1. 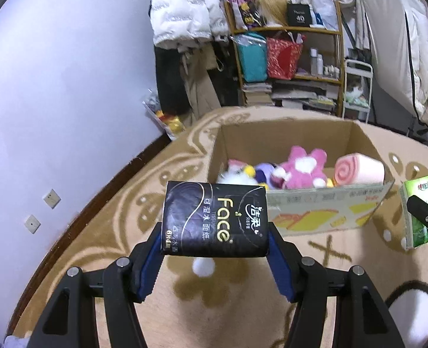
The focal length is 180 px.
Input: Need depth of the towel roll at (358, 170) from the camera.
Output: The distance between the lens and the towel roll at (358, 170) is 17.1cm.
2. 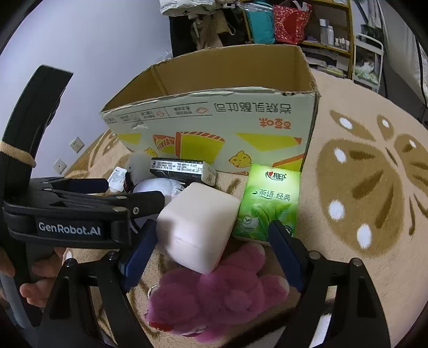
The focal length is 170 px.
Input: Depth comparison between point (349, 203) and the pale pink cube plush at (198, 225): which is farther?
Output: Comparing how far point (349, 203) and the pale pink cube plush at (198, 225) are from the camera, the farther is point (349, 203).
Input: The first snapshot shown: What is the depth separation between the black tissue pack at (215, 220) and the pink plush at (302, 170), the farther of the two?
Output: Relative to the camera, the pink plush at (302, 170) is deeper than the black tissue pack at (215, 220) by 12.8cm.
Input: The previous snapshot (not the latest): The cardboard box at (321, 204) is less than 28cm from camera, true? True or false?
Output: True
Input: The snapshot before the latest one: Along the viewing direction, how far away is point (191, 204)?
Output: Point (191, 204) lies at roughly 10.3cm from the camera.
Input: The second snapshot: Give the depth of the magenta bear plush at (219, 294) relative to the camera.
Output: The range from the camera to the magenta bear plush at (219, 294) is 9.4cm.
